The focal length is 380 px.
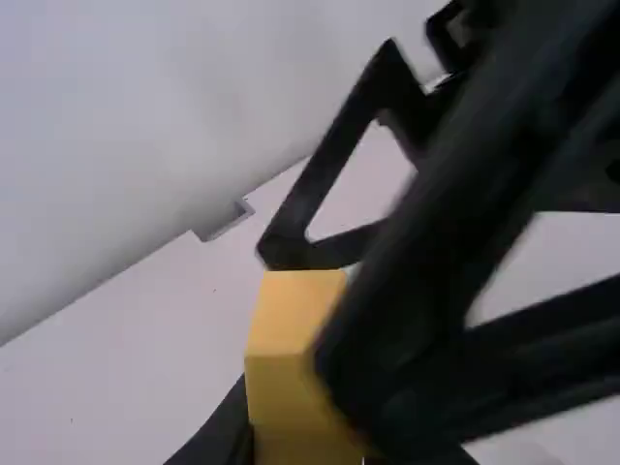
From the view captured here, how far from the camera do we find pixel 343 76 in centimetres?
46.4

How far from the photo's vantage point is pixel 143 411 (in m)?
0.292

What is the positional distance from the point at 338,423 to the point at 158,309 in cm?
32.6

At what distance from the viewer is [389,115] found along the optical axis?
0.119m

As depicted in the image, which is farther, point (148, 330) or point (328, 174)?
point (148, 330)

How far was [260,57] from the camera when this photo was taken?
1.251 ft

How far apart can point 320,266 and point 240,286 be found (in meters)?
0.256

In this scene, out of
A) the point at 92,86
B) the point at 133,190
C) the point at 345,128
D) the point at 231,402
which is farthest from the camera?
the point at 133,190

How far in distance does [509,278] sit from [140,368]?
1.072 ft

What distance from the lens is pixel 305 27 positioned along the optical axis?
0.396 meters

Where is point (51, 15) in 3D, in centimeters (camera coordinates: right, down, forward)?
(-18.7, -15.5, 26.4)

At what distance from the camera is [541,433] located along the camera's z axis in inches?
10.06

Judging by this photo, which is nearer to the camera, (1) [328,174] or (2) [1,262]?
(1) [328,174]

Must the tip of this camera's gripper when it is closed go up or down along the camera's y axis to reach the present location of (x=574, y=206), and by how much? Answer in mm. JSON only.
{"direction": "up", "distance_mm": 42}

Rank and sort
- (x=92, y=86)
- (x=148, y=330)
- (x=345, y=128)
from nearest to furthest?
(x=345, y=128) → (x=92, y=86) → (x=148, y=330)

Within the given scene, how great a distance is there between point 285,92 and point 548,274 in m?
0.324

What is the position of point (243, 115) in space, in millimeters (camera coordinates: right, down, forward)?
(-80, -129, 405)

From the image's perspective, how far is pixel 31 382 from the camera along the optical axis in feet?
1.037

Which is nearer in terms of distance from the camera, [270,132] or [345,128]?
[345,128]

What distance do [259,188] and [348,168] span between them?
0.355ft

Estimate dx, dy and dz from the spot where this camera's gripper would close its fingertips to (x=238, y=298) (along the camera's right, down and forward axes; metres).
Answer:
(-0.074, 0.023, 0.254)

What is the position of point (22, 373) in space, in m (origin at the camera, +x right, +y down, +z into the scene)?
(-0.254, 0.118, 0.322)

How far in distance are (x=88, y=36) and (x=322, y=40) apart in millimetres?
233

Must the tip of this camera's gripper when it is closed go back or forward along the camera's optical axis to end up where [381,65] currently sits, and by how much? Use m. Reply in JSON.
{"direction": "forward", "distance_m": 0.020}

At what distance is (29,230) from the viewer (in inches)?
12.89

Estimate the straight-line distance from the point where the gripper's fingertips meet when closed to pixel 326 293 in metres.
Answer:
0.029

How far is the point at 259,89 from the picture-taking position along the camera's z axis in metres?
0.400
